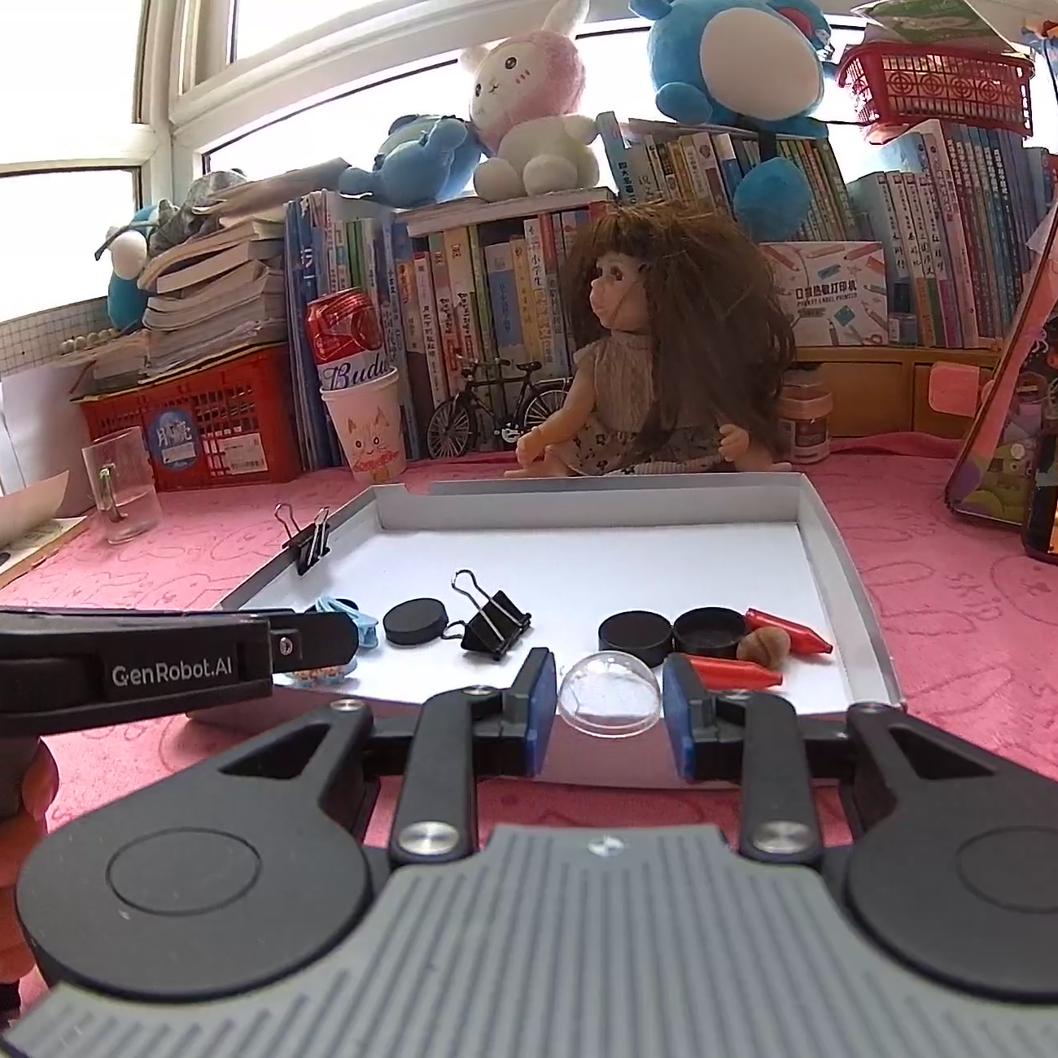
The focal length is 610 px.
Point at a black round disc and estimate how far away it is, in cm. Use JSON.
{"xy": [712, 630], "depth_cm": 26.3}
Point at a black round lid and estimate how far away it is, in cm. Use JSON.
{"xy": [640, 633], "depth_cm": 26.5}
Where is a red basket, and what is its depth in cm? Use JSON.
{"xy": [215, 424], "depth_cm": 59.0}
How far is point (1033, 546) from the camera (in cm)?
30.3
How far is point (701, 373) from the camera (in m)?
0.427
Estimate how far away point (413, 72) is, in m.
0.638
